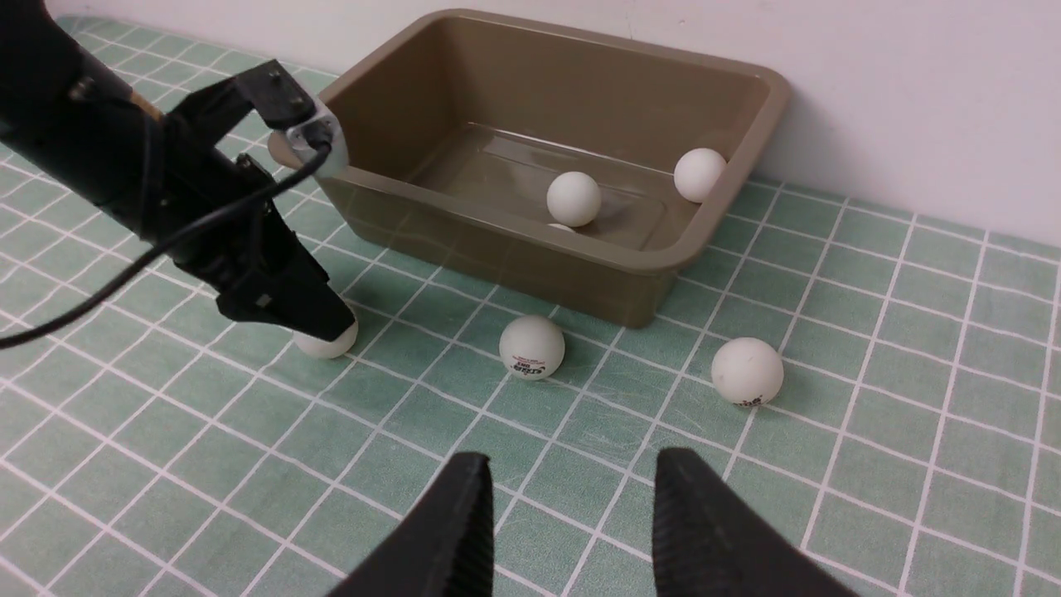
What's the actual width across the plain ball at (x=746, y=366), in centimetres? Answer in JSON.
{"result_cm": 4.0}
